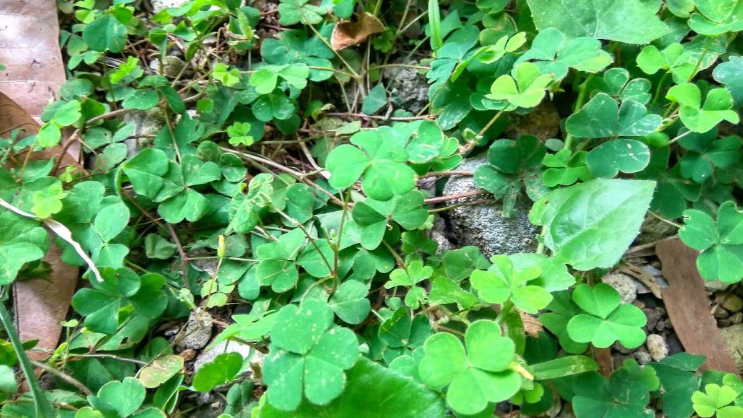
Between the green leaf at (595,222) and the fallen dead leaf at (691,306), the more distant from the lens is the fallen dead leaf.
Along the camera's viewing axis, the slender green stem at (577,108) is 5.5in out.
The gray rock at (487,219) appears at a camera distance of 5.6in.
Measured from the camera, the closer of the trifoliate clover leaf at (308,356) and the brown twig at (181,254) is the trifoliate clover leaf.
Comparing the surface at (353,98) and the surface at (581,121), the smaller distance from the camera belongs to the surface at (581,121).
